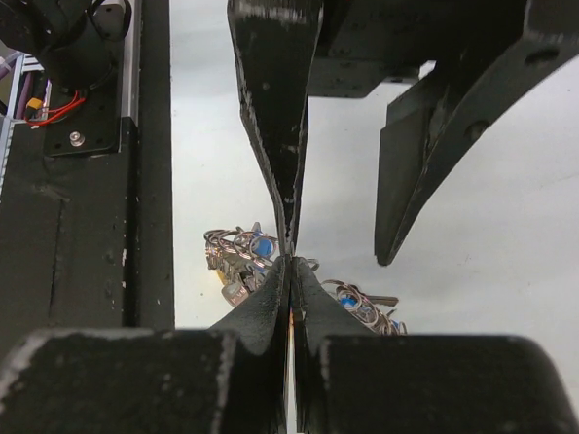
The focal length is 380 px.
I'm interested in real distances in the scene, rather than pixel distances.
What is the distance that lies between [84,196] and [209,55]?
0.668 feet

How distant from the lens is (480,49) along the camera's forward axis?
0.352 ft

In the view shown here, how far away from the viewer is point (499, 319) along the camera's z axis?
0.311 m

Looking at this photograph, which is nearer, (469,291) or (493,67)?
(493,67)

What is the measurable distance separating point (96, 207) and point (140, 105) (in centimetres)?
13.0

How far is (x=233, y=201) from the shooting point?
35.8 cm

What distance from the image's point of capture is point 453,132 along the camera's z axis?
128 millimetres

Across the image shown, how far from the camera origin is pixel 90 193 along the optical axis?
360 millimetres

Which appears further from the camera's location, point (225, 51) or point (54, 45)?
point (225, 51)

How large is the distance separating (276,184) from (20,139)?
0.370 metres

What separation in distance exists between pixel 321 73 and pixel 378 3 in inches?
1.87

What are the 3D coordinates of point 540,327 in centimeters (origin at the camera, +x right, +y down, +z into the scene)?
(20.8, 9.2, 30.8)

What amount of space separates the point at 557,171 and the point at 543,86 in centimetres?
10.7

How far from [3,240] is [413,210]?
36.3 centimetres

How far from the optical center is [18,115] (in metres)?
0.398

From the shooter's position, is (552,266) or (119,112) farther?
(119,112)

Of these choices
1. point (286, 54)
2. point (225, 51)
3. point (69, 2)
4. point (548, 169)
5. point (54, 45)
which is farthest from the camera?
point (225, 51)

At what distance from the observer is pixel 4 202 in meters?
0.358

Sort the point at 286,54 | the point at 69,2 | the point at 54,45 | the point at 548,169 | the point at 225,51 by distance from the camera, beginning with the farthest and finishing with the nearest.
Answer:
the point at 225,51 > the point at 548,169 > the point at 54,45 > the point at 69,2 > the point at 286,54

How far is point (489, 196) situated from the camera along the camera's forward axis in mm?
356

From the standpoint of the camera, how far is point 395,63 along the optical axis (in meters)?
0.139

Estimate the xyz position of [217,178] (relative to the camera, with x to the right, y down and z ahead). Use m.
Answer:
(-0.069, -0.037, 0.369)

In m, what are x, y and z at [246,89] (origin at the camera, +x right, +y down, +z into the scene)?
(-0.012, -0.037, 0.111)
